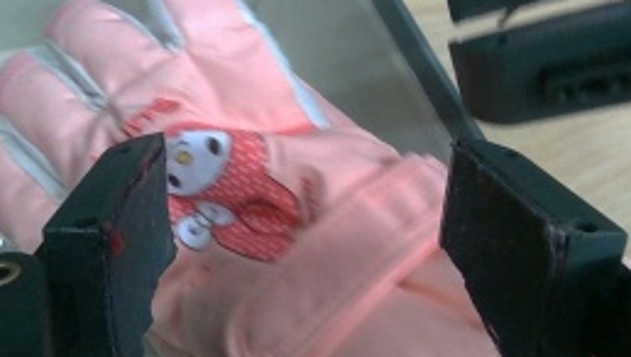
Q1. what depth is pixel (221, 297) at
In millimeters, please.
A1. Approx. 123 mm

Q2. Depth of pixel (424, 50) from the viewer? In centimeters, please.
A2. Approx. 22.2 cm

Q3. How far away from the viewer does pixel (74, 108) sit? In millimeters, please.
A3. Approx. 149 mm

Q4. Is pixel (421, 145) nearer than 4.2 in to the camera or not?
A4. No

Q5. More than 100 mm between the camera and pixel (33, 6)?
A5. Yes

